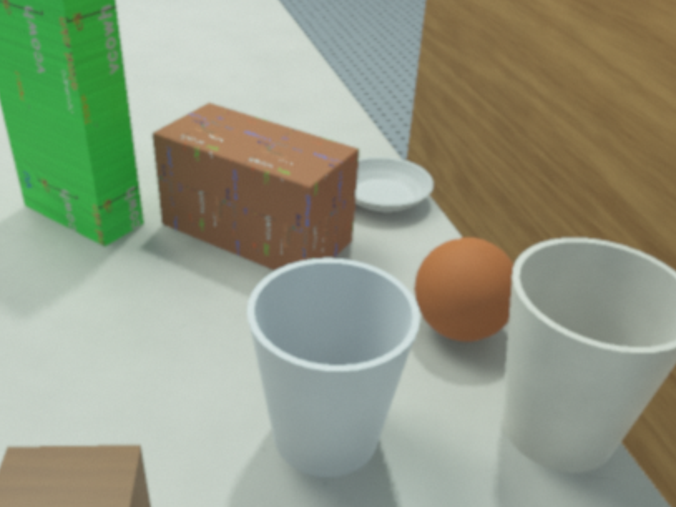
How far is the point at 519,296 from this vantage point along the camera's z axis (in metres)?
0.326

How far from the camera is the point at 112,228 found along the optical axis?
1.630 feet

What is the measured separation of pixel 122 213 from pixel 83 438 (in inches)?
7.30

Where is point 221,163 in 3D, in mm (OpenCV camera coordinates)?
(-76, -58, 461)

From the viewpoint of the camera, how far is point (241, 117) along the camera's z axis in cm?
50.6

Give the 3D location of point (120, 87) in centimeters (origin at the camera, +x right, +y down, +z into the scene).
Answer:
(-14.1, -10.7, 45.7)

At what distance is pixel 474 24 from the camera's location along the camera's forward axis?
117.8 centimetres

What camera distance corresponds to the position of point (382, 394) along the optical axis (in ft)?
1.050

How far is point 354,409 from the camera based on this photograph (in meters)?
0.316

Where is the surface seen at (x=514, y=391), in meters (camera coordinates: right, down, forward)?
(0.086, 0.068, 0.358)

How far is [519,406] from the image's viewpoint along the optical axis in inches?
14.06

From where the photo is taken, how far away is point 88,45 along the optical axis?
0.425m

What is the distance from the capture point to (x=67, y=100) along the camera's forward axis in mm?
441
